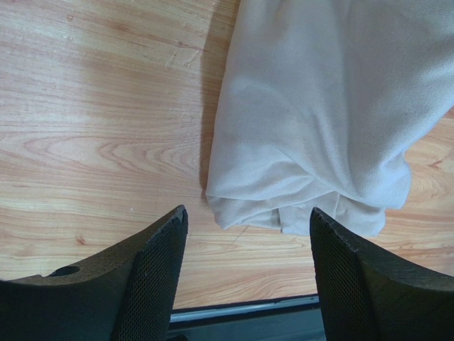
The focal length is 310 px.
How far to the side of the end effector does the fabric @ x=294, y=123 lie?
Roughly 3.4 centimetres right for the fabric @ x=294, y=123.
Determine if the end effector, advanced 20 centimetres along its pointing direction, would still be short of the fabric @ x=294, y=123. Answer yes or no.
No.
